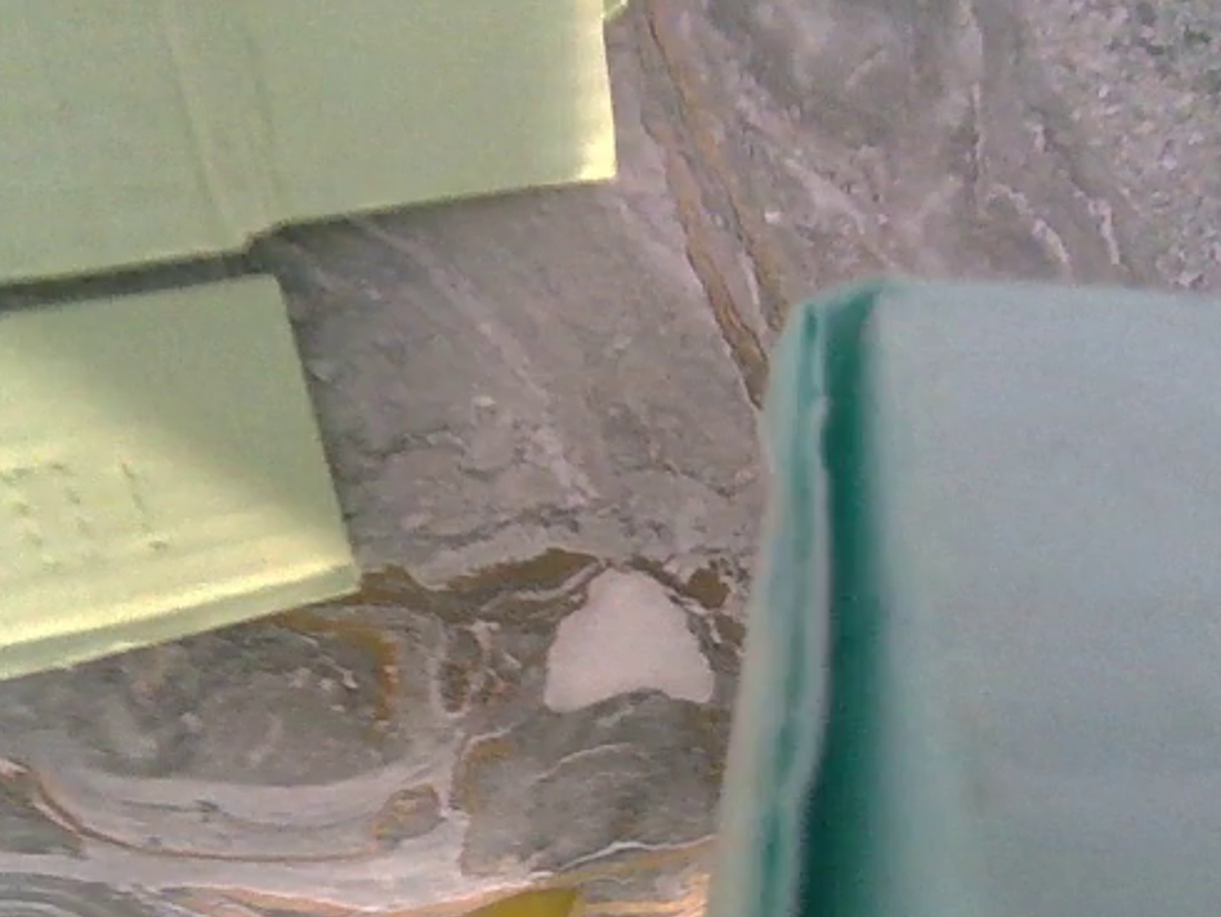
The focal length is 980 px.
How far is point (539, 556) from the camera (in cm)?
11.5
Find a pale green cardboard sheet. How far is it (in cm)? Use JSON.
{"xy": [83, 479], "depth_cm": 9.7}
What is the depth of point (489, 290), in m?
0.106
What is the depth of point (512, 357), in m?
0.108
